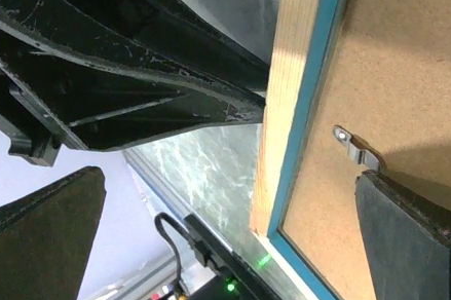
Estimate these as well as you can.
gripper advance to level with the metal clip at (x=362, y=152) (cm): 0.6
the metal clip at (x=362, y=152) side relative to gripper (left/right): right
